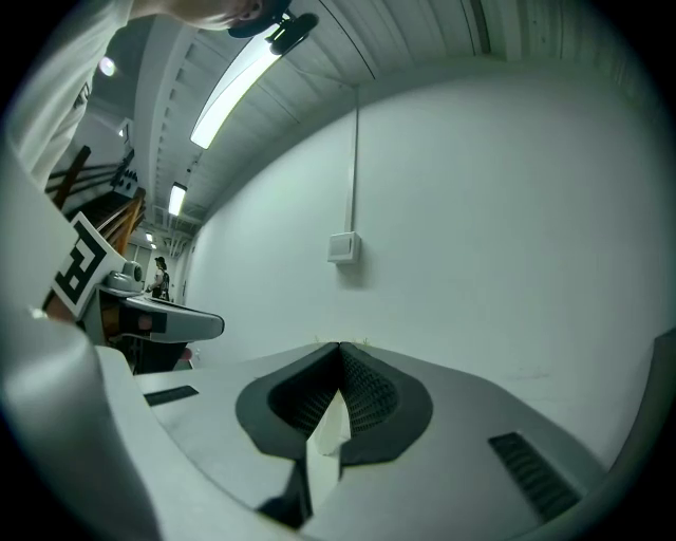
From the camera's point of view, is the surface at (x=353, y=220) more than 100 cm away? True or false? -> False
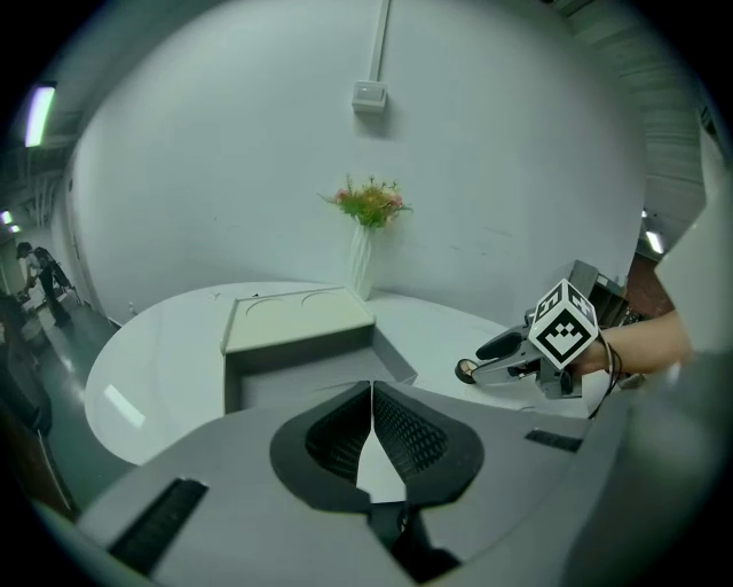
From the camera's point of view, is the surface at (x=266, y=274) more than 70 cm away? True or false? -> False
